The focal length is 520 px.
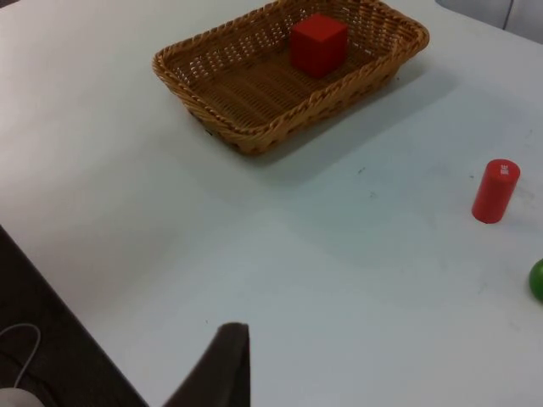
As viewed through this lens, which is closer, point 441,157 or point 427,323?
point 427,323

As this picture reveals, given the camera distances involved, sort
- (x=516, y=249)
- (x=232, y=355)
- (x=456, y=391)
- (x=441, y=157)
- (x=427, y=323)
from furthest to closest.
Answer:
(x=441, y=157)
(x=516, y=249)
(x=427, y=323)
(x=456, y=391)
(x=232, y=355)

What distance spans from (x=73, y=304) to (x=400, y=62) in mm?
426

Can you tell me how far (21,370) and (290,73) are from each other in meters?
0.92

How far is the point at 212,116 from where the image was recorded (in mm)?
523

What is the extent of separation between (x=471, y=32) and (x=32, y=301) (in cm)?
111.2

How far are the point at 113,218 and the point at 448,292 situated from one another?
0.32 meters

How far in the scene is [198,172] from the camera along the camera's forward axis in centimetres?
55.0

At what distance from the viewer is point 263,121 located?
58.2 cm

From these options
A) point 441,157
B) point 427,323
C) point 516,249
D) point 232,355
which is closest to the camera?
point 232,355

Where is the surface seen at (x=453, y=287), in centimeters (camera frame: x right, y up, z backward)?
(15.6, -6.0, -44.4)

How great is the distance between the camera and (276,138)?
0.54 meters

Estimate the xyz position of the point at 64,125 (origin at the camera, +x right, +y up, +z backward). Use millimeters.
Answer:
(-241, 108, -610)

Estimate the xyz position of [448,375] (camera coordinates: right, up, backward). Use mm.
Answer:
(134, -119, -393)

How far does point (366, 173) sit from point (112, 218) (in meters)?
0.26

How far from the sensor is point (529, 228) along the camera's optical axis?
1.589 feet

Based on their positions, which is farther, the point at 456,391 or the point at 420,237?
the point at 420,237

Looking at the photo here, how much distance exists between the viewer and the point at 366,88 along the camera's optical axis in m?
0.60

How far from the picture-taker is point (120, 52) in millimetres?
712

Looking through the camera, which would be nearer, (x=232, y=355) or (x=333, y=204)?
(x=232, y=355)

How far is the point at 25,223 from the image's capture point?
1.677ft

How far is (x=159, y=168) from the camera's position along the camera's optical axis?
21.91 inches

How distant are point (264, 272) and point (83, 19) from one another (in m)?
0.54
